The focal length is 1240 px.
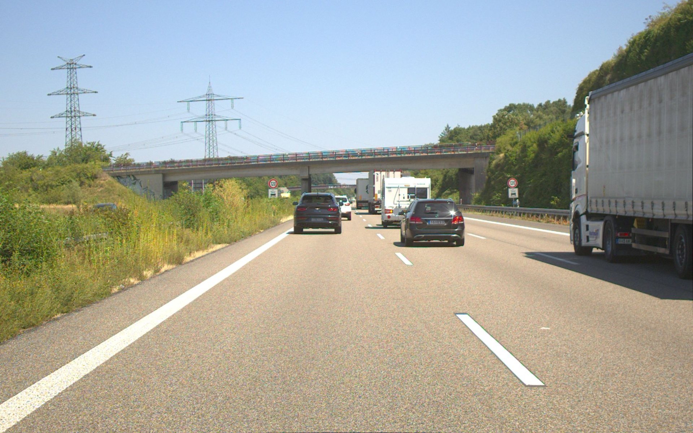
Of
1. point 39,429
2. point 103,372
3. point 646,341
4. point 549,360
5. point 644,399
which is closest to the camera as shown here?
point 39,429

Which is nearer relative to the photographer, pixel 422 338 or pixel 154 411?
pixel 154 411

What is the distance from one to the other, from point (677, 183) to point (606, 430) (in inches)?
636

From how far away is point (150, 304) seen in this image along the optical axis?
17.2 m

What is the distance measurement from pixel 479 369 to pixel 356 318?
14.8 feet

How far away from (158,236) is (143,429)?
20.7 m

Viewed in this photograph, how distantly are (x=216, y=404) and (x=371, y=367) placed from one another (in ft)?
8.12

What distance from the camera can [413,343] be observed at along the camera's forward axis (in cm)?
1281

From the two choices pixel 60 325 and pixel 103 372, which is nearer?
pixel 103 372

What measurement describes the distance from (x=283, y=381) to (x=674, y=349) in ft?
14.3

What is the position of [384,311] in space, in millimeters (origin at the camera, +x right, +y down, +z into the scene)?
(530, 1304, 16246)

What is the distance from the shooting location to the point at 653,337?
13.4 metres

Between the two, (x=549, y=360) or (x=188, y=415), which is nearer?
(x=188, y=415)

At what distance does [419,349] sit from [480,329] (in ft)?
6.38

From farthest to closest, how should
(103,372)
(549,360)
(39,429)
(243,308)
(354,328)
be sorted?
(243,308) → (354,328) → (549,360) → (103,372) → (39,429)

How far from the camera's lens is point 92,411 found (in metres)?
8.67

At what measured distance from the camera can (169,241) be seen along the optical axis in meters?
29.9

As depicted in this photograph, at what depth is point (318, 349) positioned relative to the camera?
1216cm

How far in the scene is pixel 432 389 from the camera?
9723mm

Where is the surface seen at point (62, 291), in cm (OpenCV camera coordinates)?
(-350, 98, 1538)

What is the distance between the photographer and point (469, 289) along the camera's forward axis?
66.2 ft

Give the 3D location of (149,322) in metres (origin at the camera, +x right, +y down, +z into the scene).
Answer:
(-2.31, 1.31, 14.73)

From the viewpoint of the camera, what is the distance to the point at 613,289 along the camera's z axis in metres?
19.8
